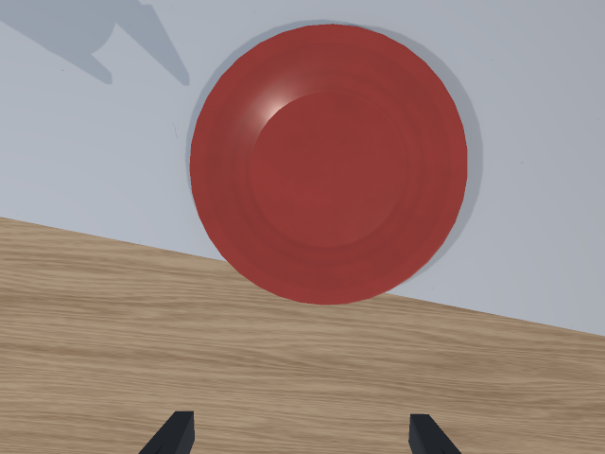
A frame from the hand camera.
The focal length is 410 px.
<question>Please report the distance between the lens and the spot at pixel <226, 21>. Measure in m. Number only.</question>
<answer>0.344</answer>
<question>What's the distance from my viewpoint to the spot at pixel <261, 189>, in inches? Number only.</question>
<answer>14.2</answer>
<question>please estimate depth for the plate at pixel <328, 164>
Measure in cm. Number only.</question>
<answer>35.7</answer>
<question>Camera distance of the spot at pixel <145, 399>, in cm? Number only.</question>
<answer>40.2</answer>
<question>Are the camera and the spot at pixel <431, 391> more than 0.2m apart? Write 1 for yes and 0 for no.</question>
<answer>1</answer>
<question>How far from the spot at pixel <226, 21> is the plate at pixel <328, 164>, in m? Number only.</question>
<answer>0.148</answer>
